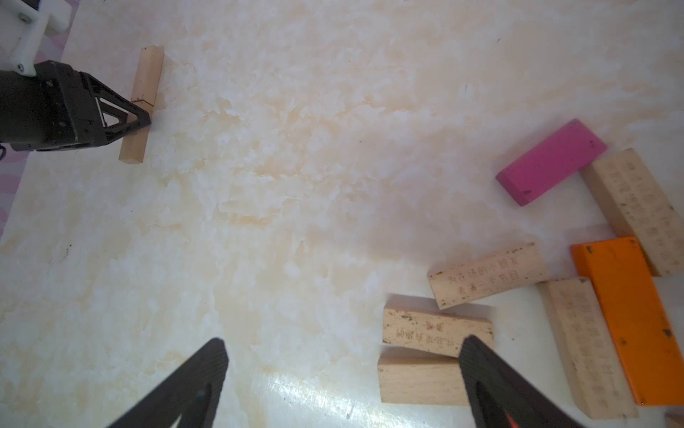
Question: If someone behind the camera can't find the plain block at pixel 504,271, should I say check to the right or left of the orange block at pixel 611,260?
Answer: left

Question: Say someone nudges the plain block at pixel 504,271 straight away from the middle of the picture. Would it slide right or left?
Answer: right

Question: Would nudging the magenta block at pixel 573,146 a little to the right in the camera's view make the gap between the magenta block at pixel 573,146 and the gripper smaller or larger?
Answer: larger

